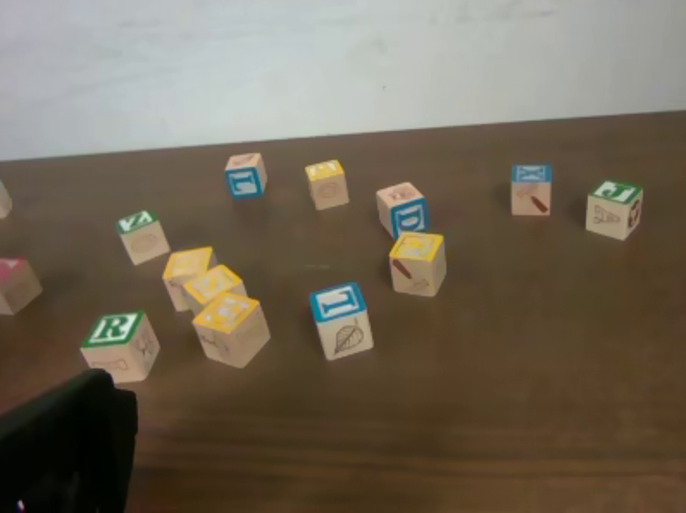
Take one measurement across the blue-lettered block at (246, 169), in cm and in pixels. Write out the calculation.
True span ≈ 4.2 cm
Edges: (246, 154), (246, 197)
Apparent span = 197 - 154 = 43 px
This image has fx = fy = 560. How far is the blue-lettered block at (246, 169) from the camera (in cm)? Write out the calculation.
Depth = focal length × true span / apparent span = 560 × 4.2 / 43 = 54.7 cm
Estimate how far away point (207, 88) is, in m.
0.64
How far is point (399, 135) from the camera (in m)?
0.63
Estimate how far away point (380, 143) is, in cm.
61.4
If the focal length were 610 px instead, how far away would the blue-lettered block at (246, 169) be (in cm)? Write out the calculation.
Depth = focal length × true span / apparent span = 610 × 4.2 / 43 = 59.6 cm
